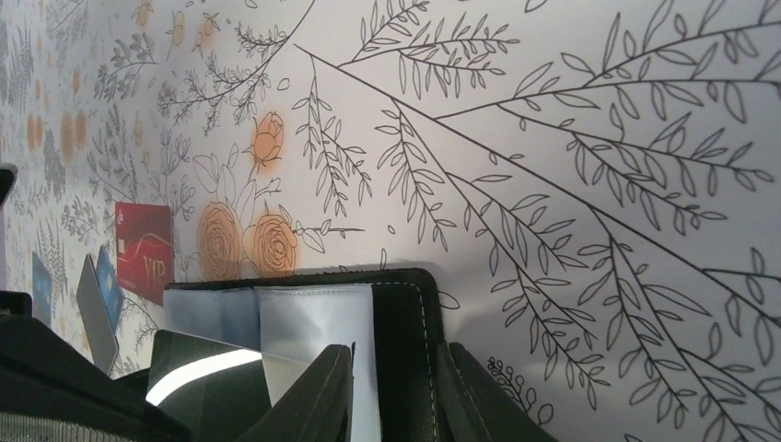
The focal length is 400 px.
Shift needed to aim at the black card holder located at <405, 295>, excluding any forward motion, in cm? Count right and down as positive.
Answer: 0.1, -1.3
Give me the side offset to the thin card located at <145, 252>, measured from the fingertips. Answer in cm. Positive means right.
Answer: -14.5
My fingers vs the blue card located at <112, 295>: how far apart, left to right, in cm? Use signs: + is right.
Answer: -19.2
distance from camera to the black card holder located at <405, 295>, in cm?
Answer: 10.0
Tell me how much farther the gripper must advance to line up with the thin card located at <145, 252>. Answer in cm.
Answer: 11.8
